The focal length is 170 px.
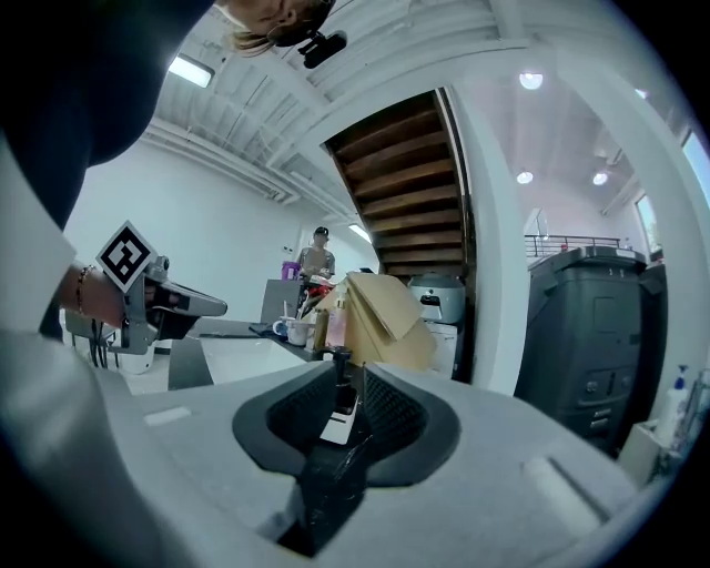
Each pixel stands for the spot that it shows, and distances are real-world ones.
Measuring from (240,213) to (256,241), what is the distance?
19.41 inches

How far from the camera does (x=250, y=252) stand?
7.426ft

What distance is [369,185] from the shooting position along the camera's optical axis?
1.697m

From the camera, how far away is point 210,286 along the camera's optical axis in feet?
6.039

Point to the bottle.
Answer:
(336, 426)

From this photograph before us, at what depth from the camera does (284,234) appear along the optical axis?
8.818 feet

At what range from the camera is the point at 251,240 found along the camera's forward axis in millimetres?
2275

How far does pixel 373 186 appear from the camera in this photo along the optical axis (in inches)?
65.82

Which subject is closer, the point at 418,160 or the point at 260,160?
the point at 418,160

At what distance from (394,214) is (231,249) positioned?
2.247 m

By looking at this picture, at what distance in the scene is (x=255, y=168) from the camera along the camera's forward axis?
6.049 feet

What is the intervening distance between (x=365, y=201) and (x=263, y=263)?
1.758 meters

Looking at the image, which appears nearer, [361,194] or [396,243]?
[361,194]

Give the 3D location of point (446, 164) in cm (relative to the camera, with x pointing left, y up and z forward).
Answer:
(-85.0, 107.7, 123.1)

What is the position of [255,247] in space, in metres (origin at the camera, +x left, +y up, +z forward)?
(1.482, 0.531, 2.328)

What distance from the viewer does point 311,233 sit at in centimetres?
308.4

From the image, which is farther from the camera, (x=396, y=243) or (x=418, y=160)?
(x=396, y=243)

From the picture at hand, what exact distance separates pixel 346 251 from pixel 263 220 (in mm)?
1889
